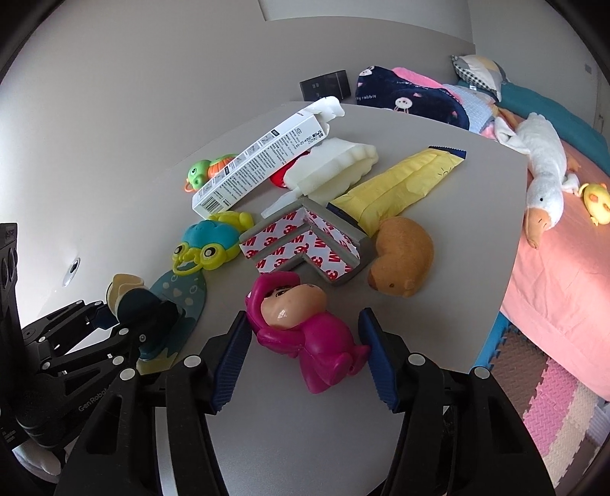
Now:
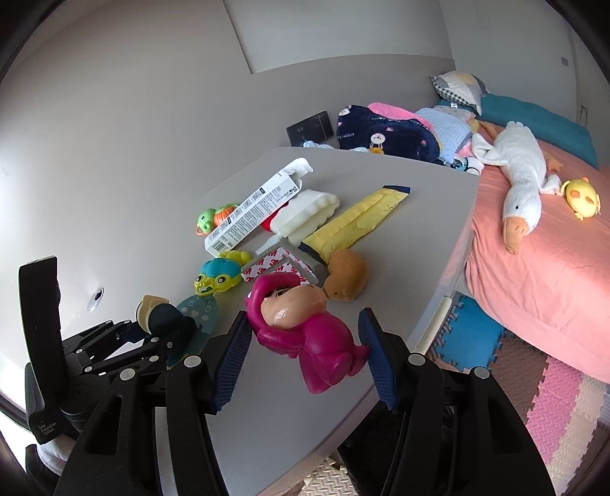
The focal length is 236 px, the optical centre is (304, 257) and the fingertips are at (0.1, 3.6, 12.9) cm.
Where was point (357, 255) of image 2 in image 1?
[420, 228]
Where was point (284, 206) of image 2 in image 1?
[304, 155]
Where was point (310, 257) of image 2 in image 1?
[350, 225]
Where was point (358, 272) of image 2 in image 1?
[426, 254]
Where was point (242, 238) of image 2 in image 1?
[243, 195]
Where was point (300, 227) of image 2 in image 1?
[328, 183]
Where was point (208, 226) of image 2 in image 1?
[199, 180]
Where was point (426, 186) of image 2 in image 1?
[480, 154]
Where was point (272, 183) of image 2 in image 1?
[290, 124]
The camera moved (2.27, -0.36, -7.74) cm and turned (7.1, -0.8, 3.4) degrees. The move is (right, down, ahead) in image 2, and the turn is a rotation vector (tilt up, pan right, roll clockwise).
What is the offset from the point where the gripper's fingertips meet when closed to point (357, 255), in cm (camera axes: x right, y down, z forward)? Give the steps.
Same point in image 1: (420, 228)
Lens distortion: too large to triangulate
Estimated depth: about 19.9 cm
Right of the camera = (x - centre x) * depth / focal length = (357 - 304) * 19.9 / 236 = 4.5 cm
Down from the camera = (y - centre y) * depth / focal length = (255 - 257) * 19.9 / 236 = -0.2 cm
From the fingertips = (right, down, depth) - fingertips = (4.5, -0.2, 19.9) - (0.1, 3.6, 12.9) = (4.4, -3.8, 7.0) cm
Between the fingers? no
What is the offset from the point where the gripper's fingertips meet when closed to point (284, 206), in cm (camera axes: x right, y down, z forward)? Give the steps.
Same point in image 1: (304, 155)
Lens distortion: too large to triangulate
Estimated depth: about 28.9 cm
Right of the camera: about -2.6 cm
Down from the camera: about -6.3 cm
From the fingertips = (right, down, depth) - fingertips = (-2.6, -6.3, 28.9) - (0.1, 3.6, 12.9) = (-2.7, -9.9, 16.0) cm
Between the fingers? no
